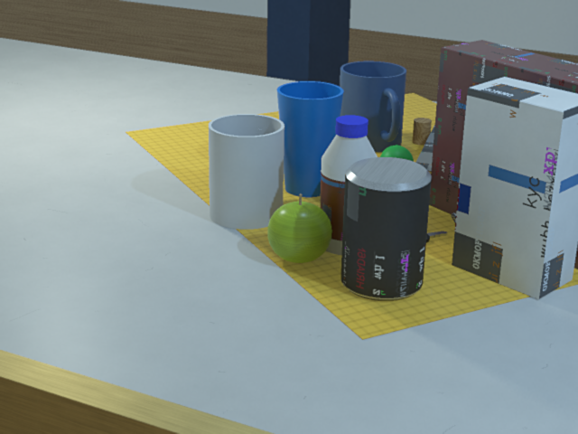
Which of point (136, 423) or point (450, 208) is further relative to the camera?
point (450, 208)

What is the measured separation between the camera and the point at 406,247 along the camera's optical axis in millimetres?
844

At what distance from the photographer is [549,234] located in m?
0.850

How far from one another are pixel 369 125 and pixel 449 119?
8.14 inches

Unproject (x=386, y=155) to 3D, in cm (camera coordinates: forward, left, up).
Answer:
(112.2, -11.0, 6.9)

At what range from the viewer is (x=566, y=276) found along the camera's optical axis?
0.899 metres

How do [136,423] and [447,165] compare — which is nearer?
[136,423]

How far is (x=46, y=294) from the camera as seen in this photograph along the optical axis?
2.845ft

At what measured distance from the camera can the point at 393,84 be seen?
3.935ft

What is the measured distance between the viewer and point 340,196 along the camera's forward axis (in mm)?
928

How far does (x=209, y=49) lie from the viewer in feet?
17.610

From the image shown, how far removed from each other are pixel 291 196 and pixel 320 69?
8.435 feet

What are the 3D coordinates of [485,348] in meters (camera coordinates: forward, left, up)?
(0.796, -0.158, -0.106)

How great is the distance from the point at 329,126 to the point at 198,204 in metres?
0.164

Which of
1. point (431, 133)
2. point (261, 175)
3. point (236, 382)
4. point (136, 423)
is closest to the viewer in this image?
point (136, 423)

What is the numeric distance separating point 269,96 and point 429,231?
0.513m

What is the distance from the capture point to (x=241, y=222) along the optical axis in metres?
1.000
